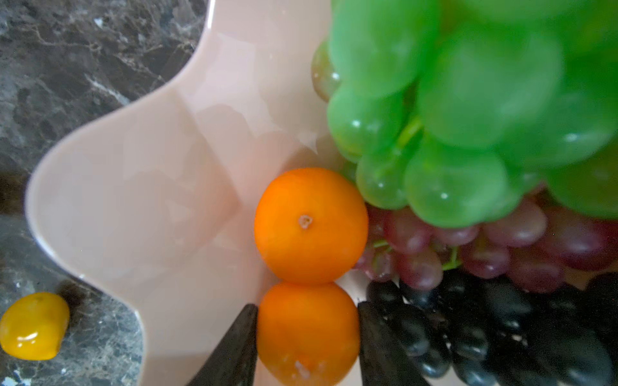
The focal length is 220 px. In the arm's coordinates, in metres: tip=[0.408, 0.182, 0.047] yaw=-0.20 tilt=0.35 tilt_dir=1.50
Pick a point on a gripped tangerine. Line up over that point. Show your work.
Gripped tangerine: pixel (307, 341)
Spot straight below the gripper: (306, 314)
Error right in the picture: about 0.001 m
Error up in the picture: about 0.004 m
Picture right, in the arm's axes = (cos(yaw), sin(yaw)) = (cos(-0.20), sin(-0.20)) = (0.980, -0.199)
Picture up, in the arm's axes = (-sin(yaw), cos(yaw)) = (0.199, 0.980)
Move = error right * picture right + error up * picture up = 0.001 * (0.980, -0.199) + 0.004 * (0.199, 0.980) = (0.002, 0.004) m
New position = tip + move = (0.408, 0.182) + (0.002, 0.004) = (0.410, 0.186) m
Length of the move = sqrt(0.002^2 + 0.004^2) = 0.004 m
Lined up already (within 0.02 m)? 0.004 < 0.02, so yes
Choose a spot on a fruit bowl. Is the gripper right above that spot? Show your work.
Fruit bowl: pixel (150, 187)
Spot straight below the gripper: (306, 314)
Error right in the picture: about -0.047 m
Error up in the picture: about 0.055 m
Picture right, in the arm's axes = (cos(yaw), sin(yaw)) = (cos(-0.20), sin(-0.20)) = (0.980, -0.199)
Picture up, in the arm's axes = (-sin(yaw), cos(yaw)) = (0.199, 0.980)
Move = error right * picture right + error up * picture up = -0.047 * (0.980, -0.199) + 0.055 * (0.199, 0.980) = (-0.035, 0.063) m
New position = tip + move = (0.408, 0.182) + (-0.035, 0.063) = (0.373, 0.245) m
Length of the move = sqrt((-0.035)^2 + 0.063^2) = 0.072 m
Lined up (within 0.02 m)? 0.072 >= 0.02, so no
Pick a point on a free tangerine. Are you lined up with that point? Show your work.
Free tangerine: pixel (311, 225)
Spot straight below the gripper: (306, 314)
Error right in the picture: about 0.003 m
Error up in the picture: about 0.042 m
Picture right, in the arm's axes = (cos(yaw), sin(yaw)) = (cos(-0.20), sin(-0.20)) = (0.980, -0.199)
Picture up, in the arm's axes = (-sin(yaw), cos(yaw)) = (0.199, 0.980)
Move = error right * picture right + error up * picture up = 0.003 * (0.980, -0.199) + 0.042 * (0.199, 0.980) = (0.011, 0.041) m
New position = tip + move = (0.408, 0.182) + (0.011, 0.041) = (0.419, 0.223) m
Length of the move = sqrt(0.011^2 + 0.041^2) = 0.042 m
Lined up (within 0.02 m)? 0.042 >= 0.02, so no
